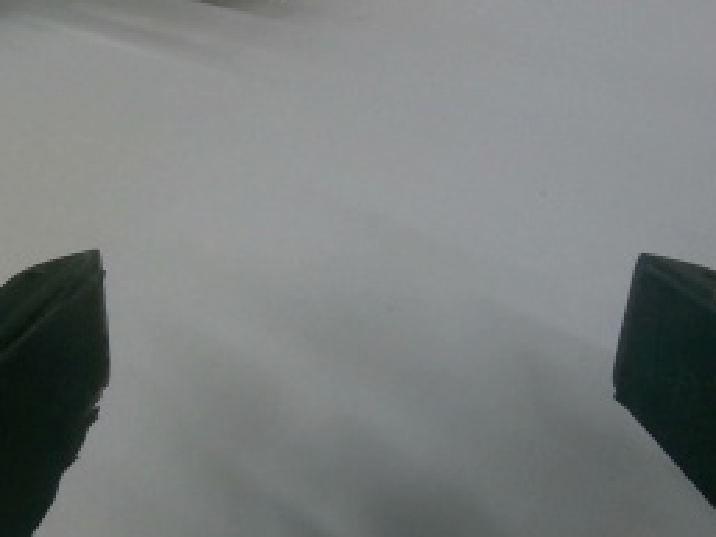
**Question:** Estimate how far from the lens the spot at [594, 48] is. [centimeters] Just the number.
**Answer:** 23.5

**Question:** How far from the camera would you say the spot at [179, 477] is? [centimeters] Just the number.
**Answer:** 13.8

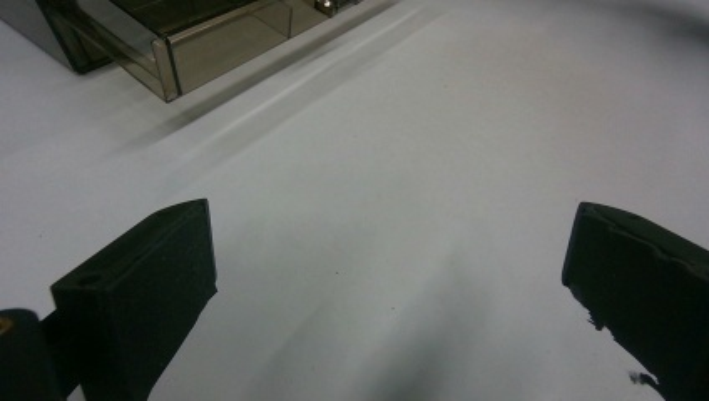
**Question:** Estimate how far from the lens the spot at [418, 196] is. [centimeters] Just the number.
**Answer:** 17.8

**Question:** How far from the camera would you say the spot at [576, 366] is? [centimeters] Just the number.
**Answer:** 13.6

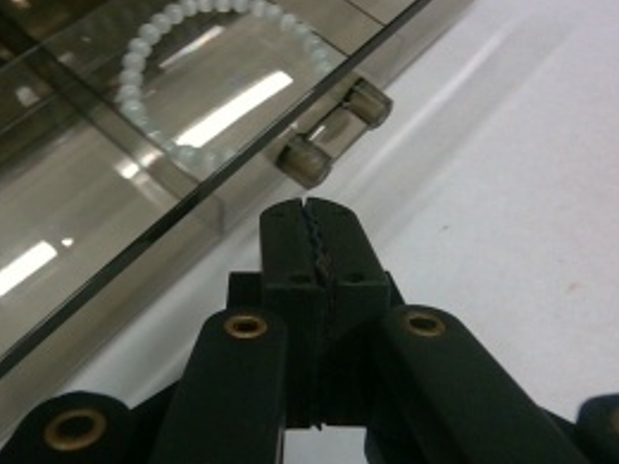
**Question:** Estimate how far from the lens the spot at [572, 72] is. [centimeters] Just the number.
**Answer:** 20.3

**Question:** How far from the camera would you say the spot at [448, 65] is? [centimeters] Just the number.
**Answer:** 20.3

